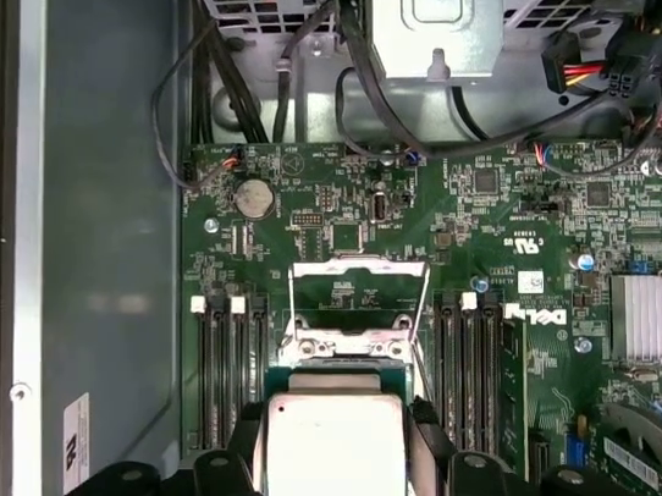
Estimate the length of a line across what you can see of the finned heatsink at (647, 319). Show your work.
Real size ≈ 4.2 cm
Edges: (647, 275), (647, 361)
Size in pixels = 361 - 275 = 86 px
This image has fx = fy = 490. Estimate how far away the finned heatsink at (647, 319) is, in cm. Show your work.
Distance = focal length · real size / size in pixels = 490 · 4.2 / 86 = 23.9 cm
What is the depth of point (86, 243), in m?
0.16
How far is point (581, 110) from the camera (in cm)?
23.7
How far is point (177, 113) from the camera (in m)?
0.26
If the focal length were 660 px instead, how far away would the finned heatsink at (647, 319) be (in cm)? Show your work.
Distance = focal length · real size / size in pixels = 660 · 4.2 / 86 = 32.2 cm
